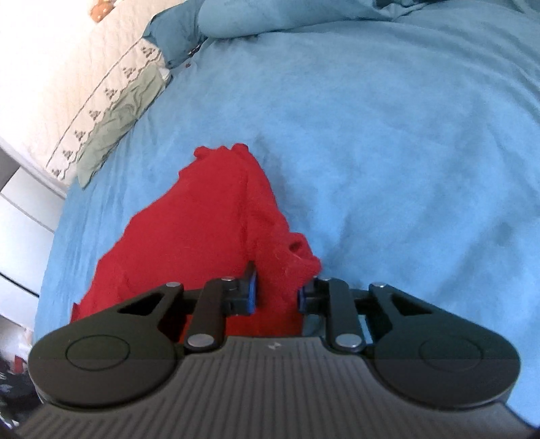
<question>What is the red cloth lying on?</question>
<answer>A blue sheet</answer>
<question>Depth-wise, which is further back, the blue duvet roll at [270, 17] or the spot at pixel [387, 105]?</question>
<answer>The blue duvet roll at [270, 17].</answer>
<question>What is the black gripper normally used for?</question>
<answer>Grasping and holding objects</answer>
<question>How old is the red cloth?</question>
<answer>Can't tell from the photo</answer>
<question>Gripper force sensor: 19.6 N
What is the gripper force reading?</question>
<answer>The gripper force reading is 19.6 N.</answer>
<question>What is the depth value of the green cloth at [124, 111], in centimeters?</question>
<answer>85 cm.</answer>
